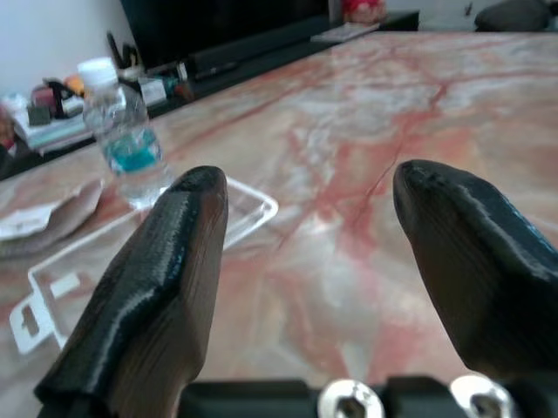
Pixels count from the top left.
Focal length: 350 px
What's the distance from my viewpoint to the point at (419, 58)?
About 58.4 centimetres from the camera.
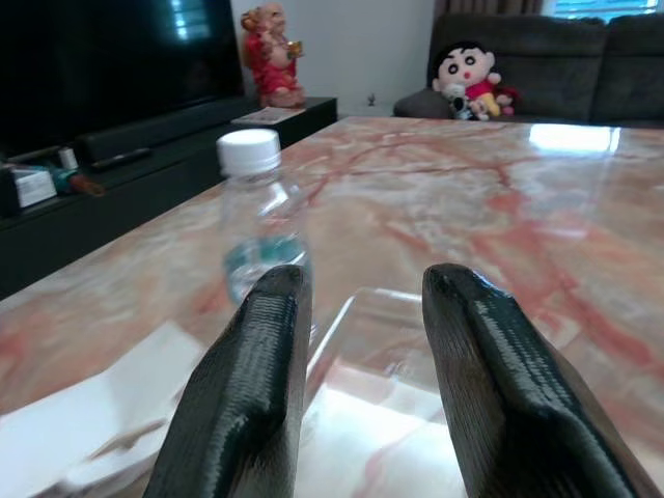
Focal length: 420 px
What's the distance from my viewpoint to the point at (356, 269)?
About 34.7 centimetres from the camera.
